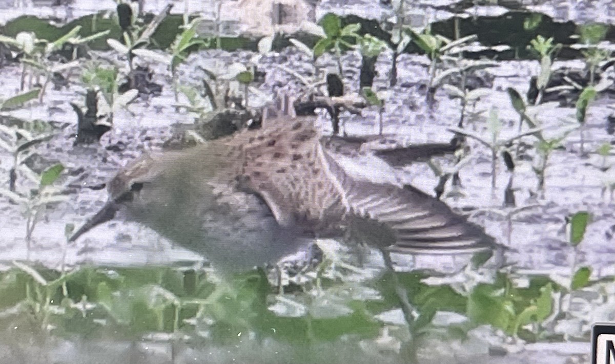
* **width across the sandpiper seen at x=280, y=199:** 57 mm.
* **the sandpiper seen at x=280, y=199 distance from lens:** 356 mm.
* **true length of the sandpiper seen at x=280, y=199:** 155 mm.
